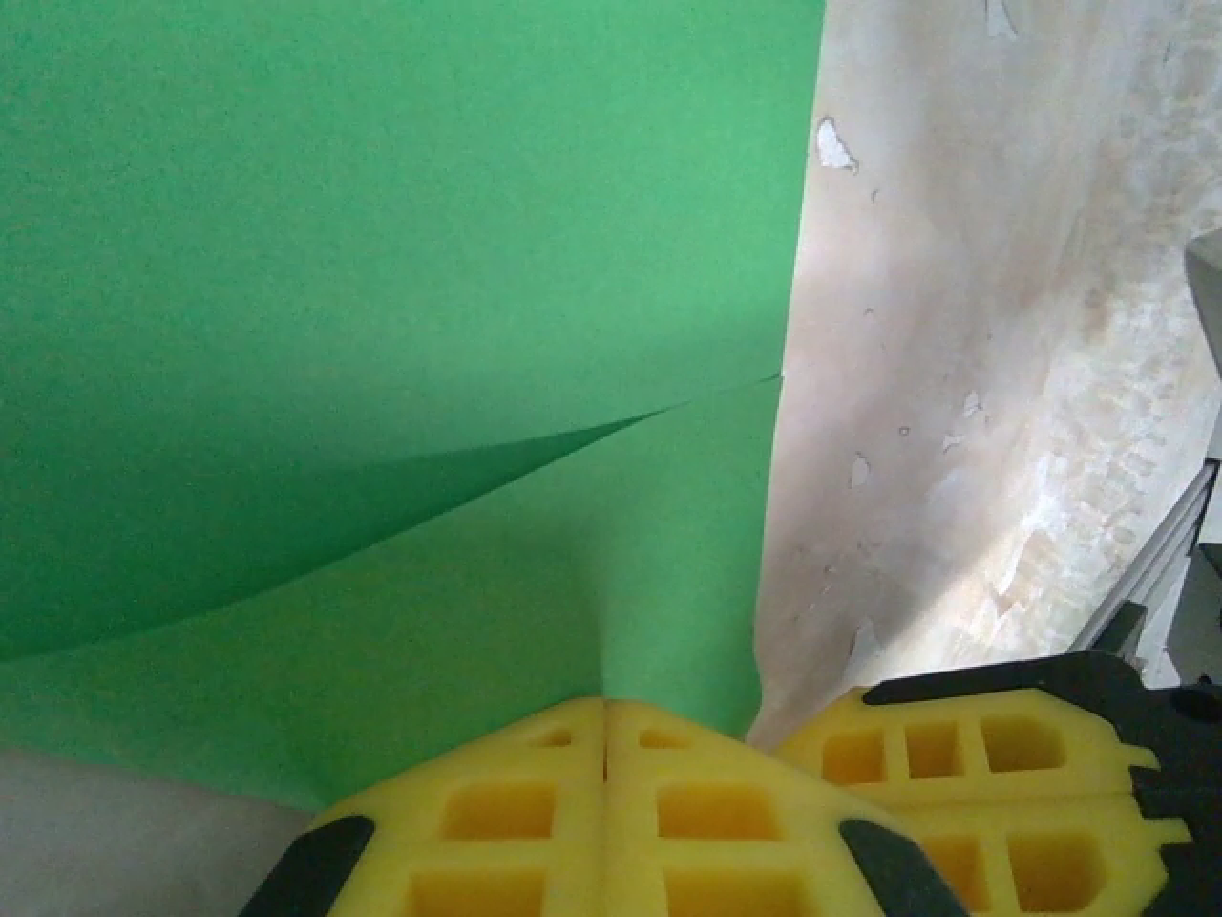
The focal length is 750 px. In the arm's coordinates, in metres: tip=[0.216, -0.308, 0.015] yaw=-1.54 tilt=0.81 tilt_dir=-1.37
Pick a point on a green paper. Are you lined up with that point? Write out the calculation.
Green paper: at (600, 574)
Spot straight below the gripper: (592, 730)
Offset right in the image ≈ 0.001 m
Offset up in the image ≈ 0.023 m
Image right, in the arm's axes = (cos(yaw), sin(yaw)) = (cos(-1.54), sin(-1.54)) = (0.031, -1.000)
Image up, in the arm's axes = (-sin(yaw), cos(yaw)) = (1.000, 0.031)
Move = offset right × image right + offset up × image up = 0.001 × (0.031, -1.000) + 0.023 × (1.000, 0.031) = (0.023, 0.000) m
Goal = tip + move = (0.216, -0.308) + (0.023, 0.000) = (0.239, -0.308) m
Distance to move = √(0.023² + 0.000²) = 0.023 m
Lined up (within 0.02 m)? 0.023 ≥ 0.02, so no
